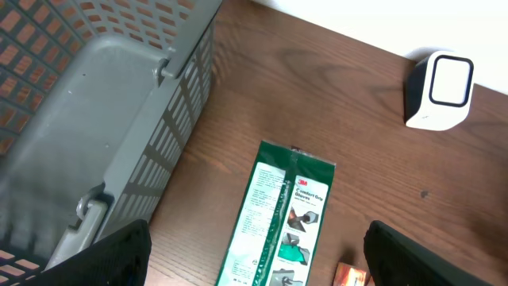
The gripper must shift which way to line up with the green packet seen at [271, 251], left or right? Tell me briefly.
Right, as far as I can tell.

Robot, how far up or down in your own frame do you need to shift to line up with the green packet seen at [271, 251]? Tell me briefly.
That's 258 millimeters down, gripper frame.

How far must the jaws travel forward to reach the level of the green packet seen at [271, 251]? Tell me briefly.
Roughly 217 millimeters ahead of the tips.

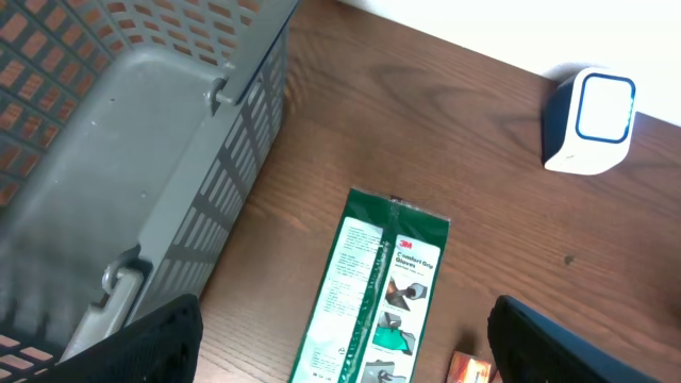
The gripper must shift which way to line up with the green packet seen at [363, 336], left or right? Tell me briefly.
Right, as far as I can tell.

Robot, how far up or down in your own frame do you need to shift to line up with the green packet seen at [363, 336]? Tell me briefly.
That's 258 millimeters down, gripper frame.

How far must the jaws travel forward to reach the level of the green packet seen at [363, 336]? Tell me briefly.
Roughly 217 millimeters ahead of the tips.

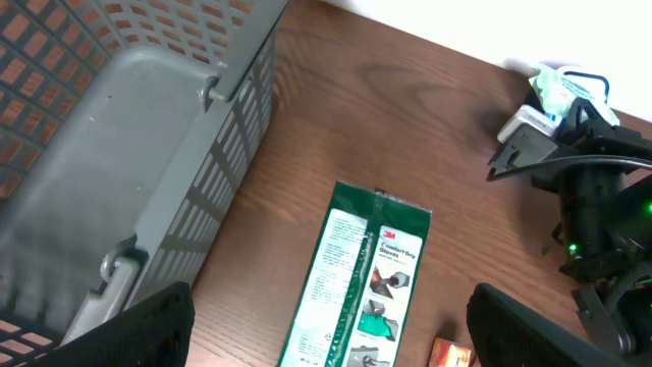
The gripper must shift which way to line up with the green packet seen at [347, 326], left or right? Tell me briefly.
Right, as far as I can tell.

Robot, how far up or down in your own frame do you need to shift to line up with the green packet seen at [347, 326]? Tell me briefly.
That's 261 millimeters down, gripper frame.

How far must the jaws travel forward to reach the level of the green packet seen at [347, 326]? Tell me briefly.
Roughly 214 millimeters ahead of the tips.

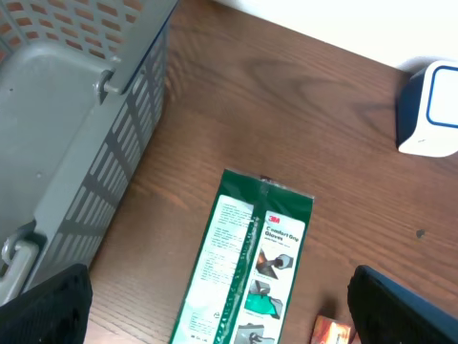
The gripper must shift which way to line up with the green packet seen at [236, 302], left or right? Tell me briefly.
Right, as far as I can tell.

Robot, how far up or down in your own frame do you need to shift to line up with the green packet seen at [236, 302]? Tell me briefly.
That's 258 millimeters down, gripper frame.

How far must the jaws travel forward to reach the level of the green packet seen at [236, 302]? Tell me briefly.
Roughly 217 millimeters ahead of the tips.

